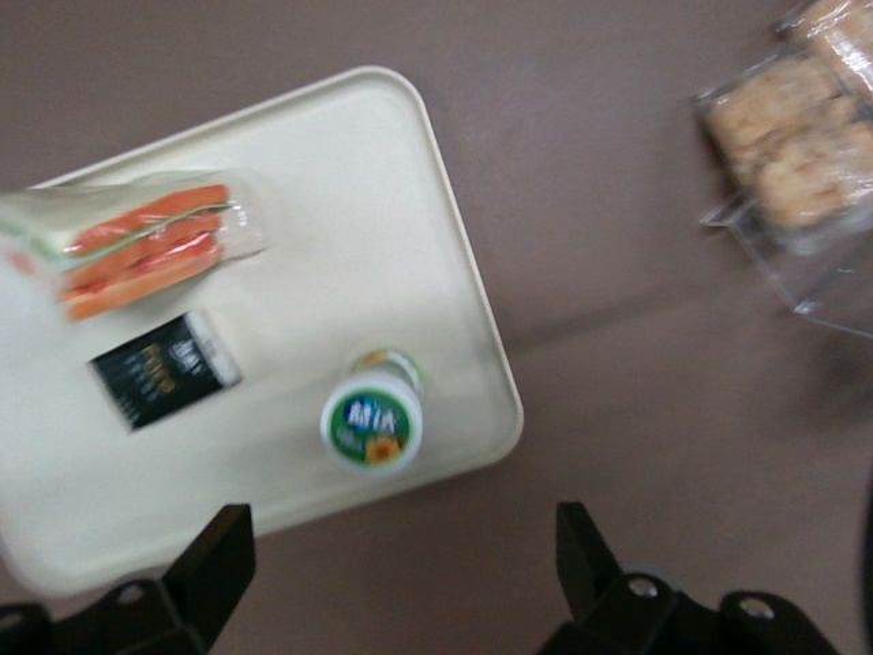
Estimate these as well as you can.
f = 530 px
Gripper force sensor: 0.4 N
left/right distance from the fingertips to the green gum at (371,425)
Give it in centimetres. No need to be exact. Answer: Probably 3cm to the left.
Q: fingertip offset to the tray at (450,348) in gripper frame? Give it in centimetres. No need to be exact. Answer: Estimate: 1cm to the right, 1cm up and 21cm forward.
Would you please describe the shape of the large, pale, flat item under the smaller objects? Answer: It is a rectangle with rounded corners.
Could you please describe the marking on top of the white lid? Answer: It has a round green label with white lettering and a yellow flower.
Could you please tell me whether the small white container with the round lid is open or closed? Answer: Closed
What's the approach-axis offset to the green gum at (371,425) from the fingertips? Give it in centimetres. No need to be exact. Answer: 11cm in the pointing direction.
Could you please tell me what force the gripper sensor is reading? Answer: The gripper force sensor reads 0.4 N.
